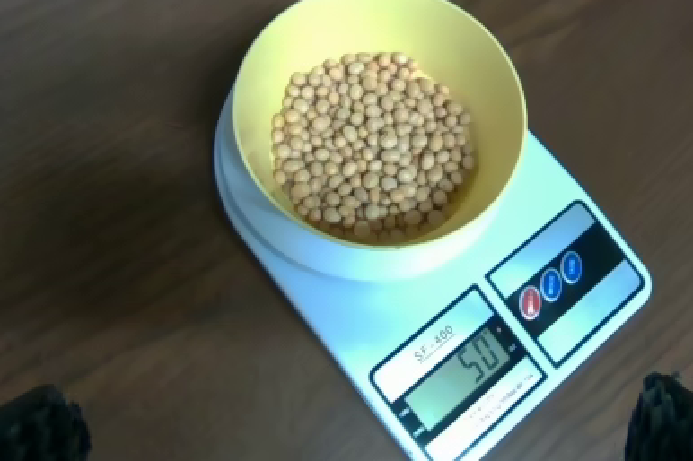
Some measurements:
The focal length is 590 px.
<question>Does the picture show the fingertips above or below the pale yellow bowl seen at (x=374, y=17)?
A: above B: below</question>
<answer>B</answer>
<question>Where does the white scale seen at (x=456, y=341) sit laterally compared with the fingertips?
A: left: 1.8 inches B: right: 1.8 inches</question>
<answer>B</answer>
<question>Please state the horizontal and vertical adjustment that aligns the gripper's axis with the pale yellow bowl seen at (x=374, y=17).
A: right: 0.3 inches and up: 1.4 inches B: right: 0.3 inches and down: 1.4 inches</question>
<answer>A</answer>
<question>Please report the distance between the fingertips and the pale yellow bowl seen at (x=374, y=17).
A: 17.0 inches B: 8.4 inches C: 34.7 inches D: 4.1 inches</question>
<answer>B</answer>
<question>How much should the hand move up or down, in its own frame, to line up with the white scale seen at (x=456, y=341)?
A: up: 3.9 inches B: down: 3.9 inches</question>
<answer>B</answer>
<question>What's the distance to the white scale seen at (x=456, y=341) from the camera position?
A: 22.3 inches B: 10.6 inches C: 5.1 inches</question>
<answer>B</answer>
